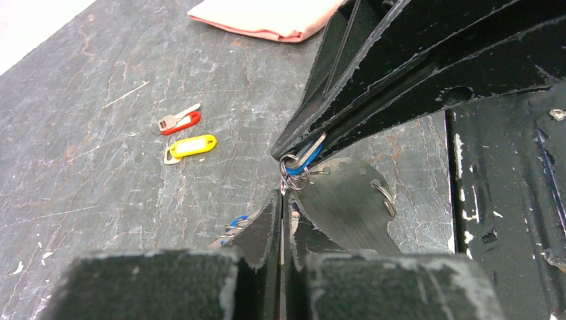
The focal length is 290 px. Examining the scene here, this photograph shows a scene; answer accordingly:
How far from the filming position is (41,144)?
0.36 meters

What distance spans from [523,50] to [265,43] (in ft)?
1.18

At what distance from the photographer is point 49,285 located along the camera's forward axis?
23.8 cm

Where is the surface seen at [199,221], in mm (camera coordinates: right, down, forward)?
(-76, 52, 247)

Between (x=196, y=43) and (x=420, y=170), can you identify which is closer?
(x=420, y=170)

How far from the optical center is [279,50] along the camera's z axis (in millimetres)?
381

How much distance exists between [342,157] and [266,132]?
0.09 m

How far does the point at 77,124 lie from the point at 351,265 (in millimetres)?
441

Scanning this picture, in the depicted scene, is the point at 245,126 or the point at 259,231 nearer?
the point at 259,231

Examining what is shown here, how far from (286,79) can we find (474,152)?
207mm

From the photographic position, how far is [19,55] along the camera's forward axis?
53.6 centimetres

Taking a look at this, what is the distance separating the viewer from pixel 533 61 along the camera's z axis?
77 mm

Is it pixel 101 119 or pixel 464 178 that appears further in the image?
pixel 101 119

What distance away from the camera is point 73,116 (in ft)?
1.25

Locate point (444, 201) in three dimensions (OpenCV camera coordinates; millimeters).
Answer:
(118, 30, 217)

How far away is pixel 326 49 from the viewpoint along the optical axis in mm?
141

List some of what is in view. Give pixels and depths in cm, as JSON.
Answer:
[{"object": "blue key", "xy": [305, 158], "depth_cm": 13.0}]

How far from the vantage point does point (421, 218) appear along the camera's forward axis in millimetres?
212
